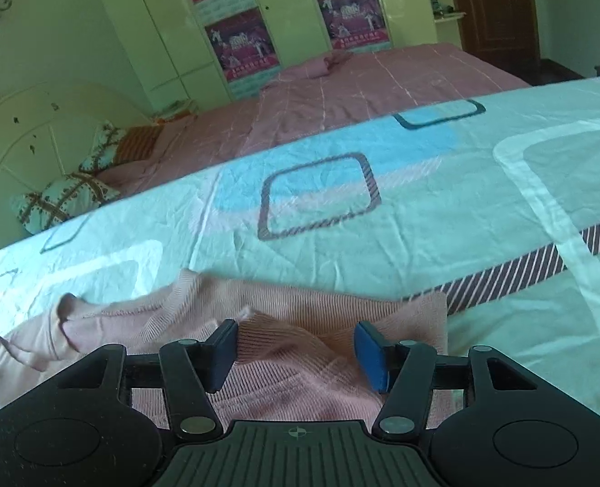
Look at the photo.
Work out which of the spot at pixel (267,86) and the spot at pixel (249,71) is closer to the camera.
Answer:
The spot at pixel (267,86)
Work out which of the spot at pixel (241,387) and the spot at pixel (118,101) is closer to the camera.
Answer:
The spot at pixel (241,387)
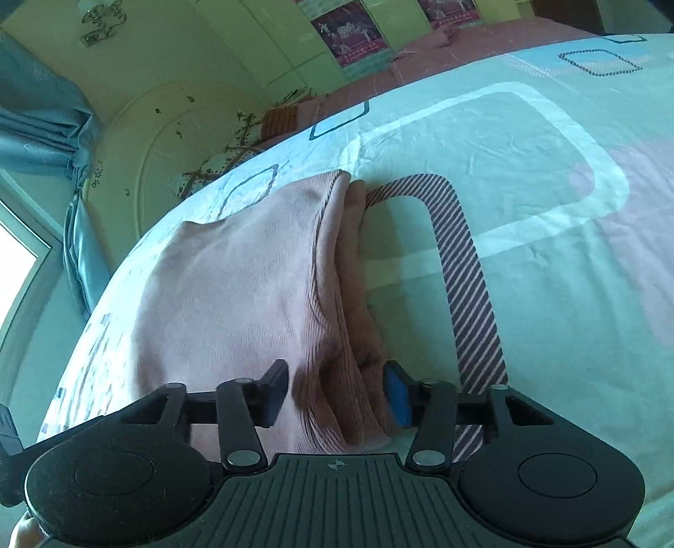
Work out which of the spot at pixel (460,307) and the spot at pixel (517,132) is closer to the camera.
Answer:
The spot at pixel (460,307)
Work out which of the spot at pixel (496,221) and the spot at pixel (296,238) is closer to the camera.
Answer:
The spot at pixel (496,221)
